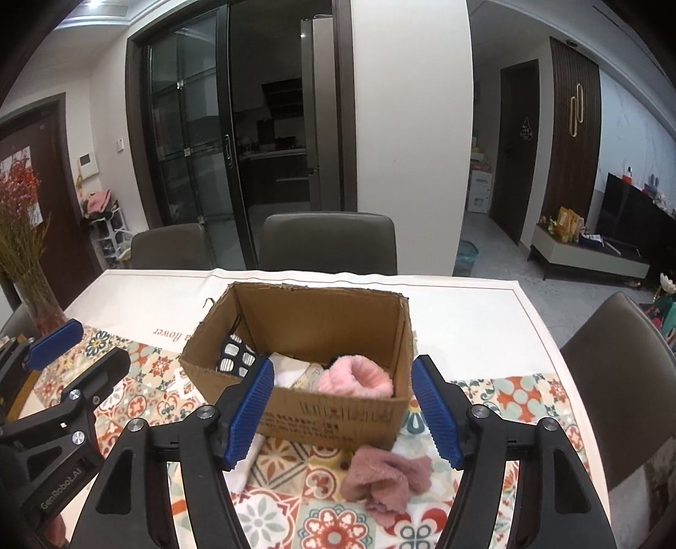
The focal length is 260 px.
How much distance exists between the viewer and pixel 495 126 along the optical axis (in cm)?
246.7

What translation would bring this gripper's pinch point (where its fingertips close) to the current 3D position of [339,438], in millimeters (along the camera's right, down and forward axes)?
(-4, 127, 127)

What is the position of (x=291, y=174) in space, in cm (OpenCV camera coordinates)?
(-65.9, -151.7, 310.5)

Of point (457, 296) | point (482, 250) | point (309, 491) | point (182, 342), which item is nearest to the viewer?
point (309, 491)

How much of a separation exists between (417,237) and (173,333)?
129.3cm

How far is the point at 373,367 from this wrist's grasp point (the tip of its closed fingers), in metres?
0.184

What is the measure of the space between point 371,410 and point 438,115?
132.6 centimetres

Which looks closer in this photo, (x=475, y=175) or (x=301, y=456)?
(x=301, y=456)

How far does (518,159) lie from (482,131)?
3.317 feet

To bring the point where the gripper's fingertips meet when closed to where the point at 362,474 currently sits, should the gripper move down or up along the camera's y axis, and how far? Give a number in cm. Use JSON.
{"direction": "down", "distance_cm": 14.5}

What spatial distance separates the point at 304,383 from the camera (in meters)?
0.329

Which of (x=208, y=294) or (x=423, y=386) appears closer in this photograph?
(x=423, y=386)

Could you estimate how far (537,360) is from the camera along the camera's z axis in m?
0.376

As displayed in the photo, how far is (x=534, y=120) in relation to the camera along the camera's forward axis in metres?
1.667

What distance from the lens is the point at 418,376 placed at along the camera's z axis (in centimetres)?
10.6

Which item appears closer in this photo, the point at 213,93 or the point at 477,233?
the point at 213,93

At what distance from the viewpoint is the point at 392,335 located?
34.7 centimetres

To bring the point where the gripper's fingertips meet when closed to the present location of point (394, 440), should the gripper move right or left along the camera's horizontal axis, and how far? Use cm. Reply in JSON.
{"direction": "right", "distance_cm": 5.6}

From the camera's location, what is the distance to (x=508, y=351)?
1.320 feet

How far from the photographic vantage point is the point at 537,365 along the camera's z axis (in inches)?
14.36

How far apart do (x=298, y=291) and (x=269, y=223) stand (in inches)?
16.98

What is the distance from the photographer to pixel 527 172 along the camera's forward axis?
2018 mm

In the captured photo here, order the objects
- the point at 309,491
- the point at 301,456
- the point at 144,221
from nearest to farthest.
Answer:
1. the point at 309,491
2. the point at 301,456
3. the point at 144,221

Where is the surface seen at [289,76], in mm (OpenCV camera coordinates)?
(-678, -2755, 2447)

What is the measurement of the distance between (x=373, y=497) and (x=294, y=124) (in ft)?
12.463

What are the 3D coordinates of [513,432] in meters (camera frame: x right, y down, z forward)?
(0.057, 0.047, 0.063)

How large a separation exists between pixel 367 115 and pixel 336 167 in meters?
0.381
